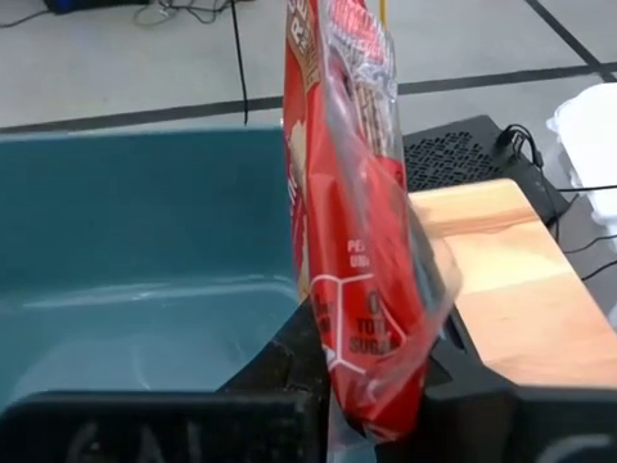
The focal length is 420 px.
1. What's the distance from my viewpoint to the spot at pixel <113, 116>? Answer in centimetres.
The camera depth at the spot at pixel <113, 116> is 146.9 cm.
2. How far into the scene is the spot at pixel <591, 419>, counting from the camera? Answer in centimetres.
The range from the camera to the spot at pixel <591, 419> is 3.6 cm.
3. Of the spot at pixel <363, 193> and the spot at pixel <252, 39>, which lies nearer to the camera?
Of the spot at pixel <363, 193> and the spot at pixel <252, 39>, the shallower in depth is the spot at pixel <363, 193>.
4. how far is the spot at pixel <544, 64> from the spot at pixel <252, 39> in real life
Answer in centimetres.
The distance of the spot at pixel <252, 39> from the spot at pixel <544, 64> is about 125.5 cm.
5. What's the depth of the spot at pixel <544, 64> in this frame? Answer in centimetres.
The spot at pixel <544, 64> is at a depth of 180.5 cm.
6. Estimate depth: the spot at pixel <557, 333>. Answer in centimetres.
In this image, the depth of the spot at pixel <557, 333> is roughly 27.3 cm.
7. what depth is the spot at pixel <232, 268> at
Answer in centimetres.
The distance between the lens and the spot at pixel <232, 268> is 25.7 cm.
